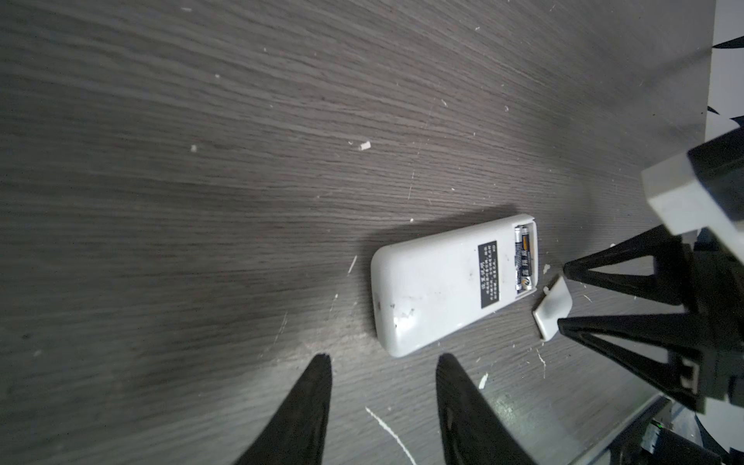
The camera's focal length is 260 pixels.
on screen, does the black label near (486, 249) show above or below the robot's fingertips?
above
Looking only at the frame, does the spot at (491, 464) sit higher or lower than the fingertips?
lower
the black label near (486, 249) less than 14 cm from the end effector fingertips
yes
